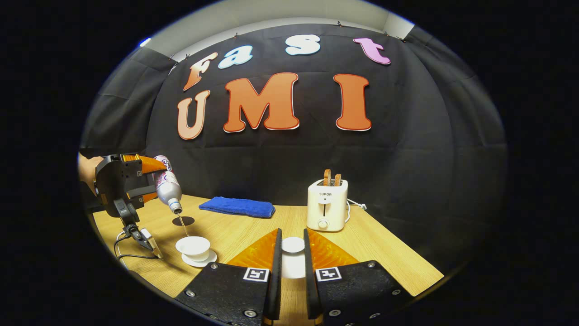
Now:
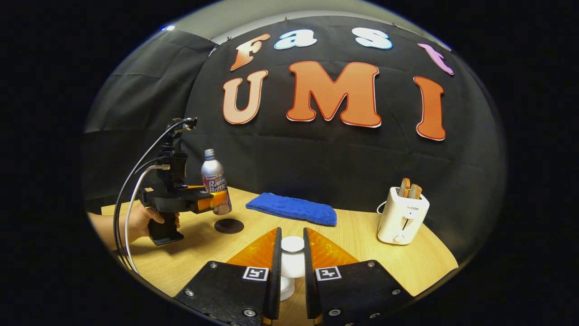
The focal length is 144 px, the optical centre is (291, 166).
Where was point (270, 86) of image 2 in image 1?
[211, 104]
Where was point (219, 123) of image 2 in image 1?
[175, 139]
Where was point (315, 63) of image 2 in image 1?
[246, 80]
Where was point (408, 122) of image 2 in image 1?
[327, 118]
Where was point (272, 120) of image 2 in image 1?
[213, 133]
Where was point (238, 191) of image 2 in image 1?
[193, 197]
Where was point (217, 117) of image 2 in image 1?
[173, 133]
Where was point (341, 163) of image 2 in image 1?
[270, 163]
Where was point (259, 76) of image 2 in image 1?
[204, 96]
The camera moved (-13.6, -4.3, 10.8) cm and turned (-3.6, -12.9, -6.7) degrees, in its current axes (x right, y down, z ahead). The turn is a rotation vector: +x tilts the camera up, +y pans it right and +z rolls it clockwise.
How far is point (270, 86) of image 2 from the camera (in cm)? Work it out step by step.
Match in image 1: (211, 104)
Lens distortion: too large to triangulate
Estimated depth ≈ 55.8 cm
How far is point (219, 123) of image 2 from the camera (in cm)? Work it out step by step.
Match in image 1: (175, 139)
Lens distortion: too large to triangulate
Estimated depth ≈ 70.8 cm
